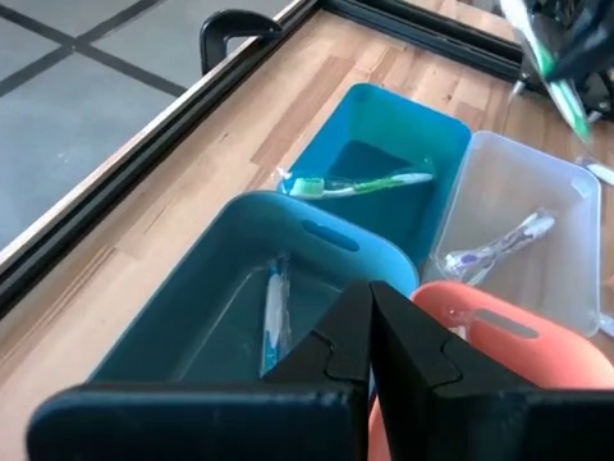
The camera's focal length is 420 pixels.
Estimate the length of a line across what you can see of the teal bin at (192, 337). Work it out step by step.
Physical size ≈ 18.1 cm
Opposite edges: (95, 371), (357, 227)
Size in pixels = √((357 - 95)² + (371 - 227)²) = 299 px
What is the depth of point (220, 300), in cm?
31.8
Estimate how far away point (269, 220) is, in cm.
31.2
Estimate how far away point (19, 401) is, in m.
0.269
